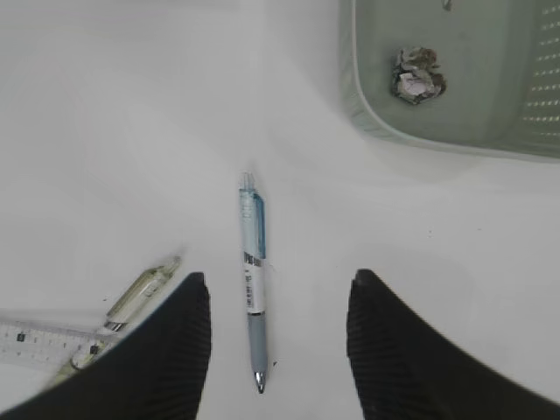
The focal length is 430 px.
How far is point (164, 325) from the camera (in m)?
0.087
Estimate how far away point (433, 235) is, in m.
0.300
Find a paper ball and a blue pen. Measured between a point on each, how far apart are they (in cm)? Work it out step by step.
Paper ball: at (417, 75), depth ≈ 27.0 cm
Blue pen: at (252, 276), depth ≈ 28.7 cm
Difference across the image ≈ 16.6 cm
Depth difference = 28.7 − 27.0 = 1.7 cm
Distance = √(difference across the image² + depth difference²) = √(16.6² + 1.7²) = 16.7 cm
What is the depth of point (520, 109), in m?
0.294
